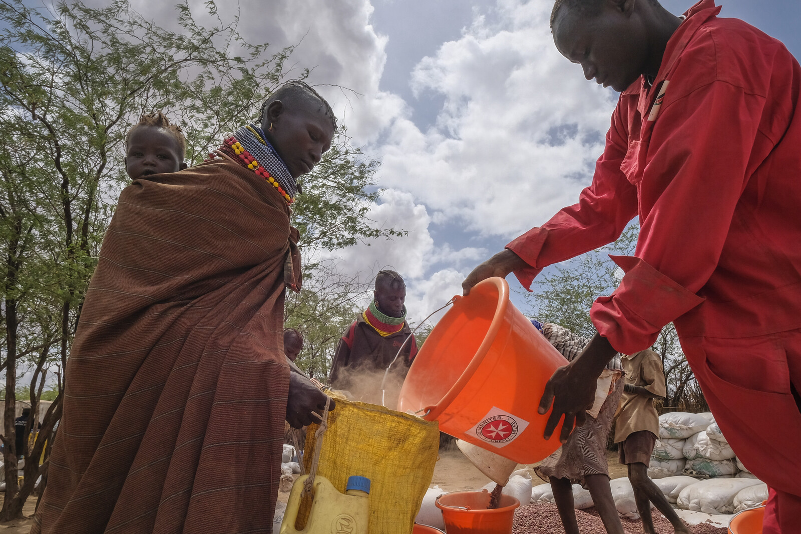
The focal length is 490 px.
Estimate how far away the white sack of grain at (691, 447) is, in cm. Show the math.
Endpoints: (696, 433), (693, 459)
Actual span ~ 36.4 cm
Apparent span = sqrt((696 - 693)**2 + (459 - 433)**2) = 26 px
Distance = focal length * actual span / apparent span = 490 * 36.4 / 26 = 686.0 cm
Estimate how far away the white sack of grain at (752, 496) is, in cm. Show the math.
Endpoints: (733, 502), (768, 492)
Actual span ~ 34.5 cm
Apparent span = sqrt((768 - 733)**2 + (502 - 492)**2) = 36 px
Distance = focal length * actual span / apparent span = 490 * 34.5 / 36 = 469.6 cm
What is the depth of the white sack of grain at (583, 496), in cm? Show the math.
Endpoints: (579, 484), (579, 509)
Actual span ~ 23.8 cm
Apparent span = 509 - 484 = 25 px
Distance = focal length * actual span / apparent span = 490 * 23.8 / 25 = 466.5 cm
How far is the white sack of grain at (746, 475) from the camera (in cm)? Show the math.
Endpoints: (735, 476), (758, 478)
Actual span ~ 28.7 cm
Apparent span = sqrt((758 - 735)**2 + (478 - 476)**2) = 23 px
Distance = focal length * actual span / apparent span = 490 * 28.7 / 23 = 611.4 cm
